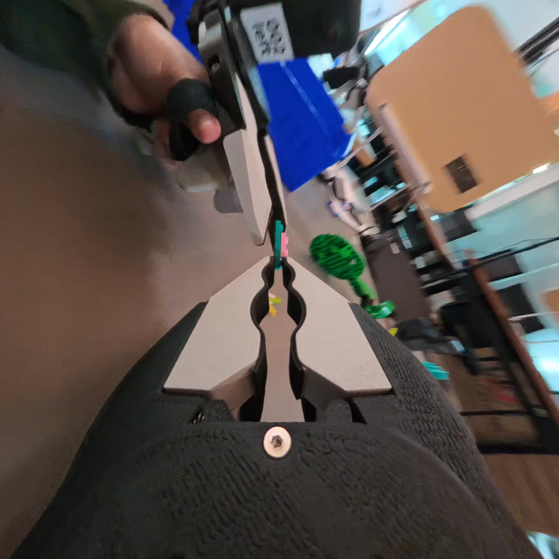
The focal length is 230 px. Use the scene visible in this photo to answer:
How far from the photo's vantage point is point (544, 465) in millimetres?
2466

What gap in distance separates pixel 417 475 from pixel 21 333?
0.17 meters

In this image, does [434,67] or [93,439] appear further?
[434,67]

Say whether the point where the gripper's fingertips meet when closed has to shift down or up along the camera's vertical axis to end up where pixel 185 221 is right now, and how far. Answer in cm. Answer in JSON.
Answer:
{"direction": "up", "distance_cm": 4.1}

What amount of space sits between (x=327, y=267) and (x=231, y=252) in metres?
0.17

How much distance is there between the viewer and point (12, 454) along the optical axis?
102mm

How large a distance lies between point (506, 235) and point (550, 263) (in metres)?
0.54

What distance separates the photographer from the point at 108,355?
0.14 m

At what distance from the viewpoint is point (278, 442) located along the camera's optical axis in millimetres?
53

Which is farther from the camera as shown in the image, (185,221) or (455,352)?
(455,352)

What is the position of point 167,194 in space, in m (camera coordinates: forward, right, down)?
(0.219, -0.104, -0.080)

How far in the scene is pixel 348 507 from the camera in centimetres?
4.1

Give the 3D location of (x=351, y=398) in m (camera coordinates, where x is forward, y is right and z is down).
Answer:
(0.063, 0.019, 0.032)

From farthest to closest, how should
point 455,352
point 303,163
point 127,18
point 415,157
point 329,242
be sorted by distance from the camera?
point 415,157 → point 455,352 → point 303,163 → point 329,242 → point 127,18

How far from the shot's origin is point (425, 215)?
5.395 feet

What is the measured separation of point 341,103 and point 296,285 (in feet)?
2.80

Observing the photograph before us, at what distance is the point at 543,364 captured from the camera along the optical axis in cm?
260.2

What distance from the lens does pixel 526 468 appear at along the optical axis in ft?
8.35

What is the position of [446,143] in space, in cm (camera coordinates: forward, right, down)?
(48.6, 34.5, -28.1)

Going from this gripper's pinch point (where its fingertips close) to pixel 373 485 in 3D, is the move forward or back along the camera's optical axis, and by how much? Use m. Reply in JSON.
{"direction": "back", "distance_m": 0.109}

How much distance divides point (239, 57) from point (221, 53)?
0.03 metres

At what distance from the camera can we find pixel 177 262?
19.8 cm

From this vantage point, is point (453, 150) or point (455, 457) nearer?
point (455, 457)

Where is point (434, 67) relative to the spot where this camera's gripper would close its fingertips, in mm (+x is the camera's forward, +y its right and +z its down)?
(319, 313, -415)

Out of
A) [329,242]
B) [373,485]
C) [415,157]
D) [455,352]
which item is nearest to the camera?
[373,485]

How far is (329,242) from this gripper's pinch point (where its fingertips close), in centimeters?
19.8

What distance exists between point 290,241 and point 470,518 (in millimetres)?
318
